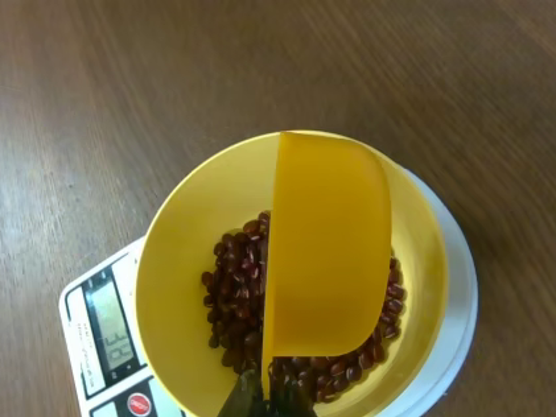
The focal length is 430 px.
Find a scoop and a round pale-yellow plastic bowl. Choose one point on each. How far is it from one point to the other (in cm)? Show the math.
Scoop: at (330, 218), depth ≈ 10.4 cm
Round pale-yellow plastic bowl: at (221, 195), depth ≈ 19.9 cm
Gap across the image ≈ 4.1 cm
Depth gap = 19.9 - 10.4 = 9.5 cm
Distance = √(gap across the image² + depth gap²) = √(4.1² + 9.5²) = 10.3 cm
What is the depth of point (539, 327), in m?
0.21
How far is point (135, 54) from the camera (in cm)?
35.6
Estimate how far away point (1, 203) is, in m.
0.33
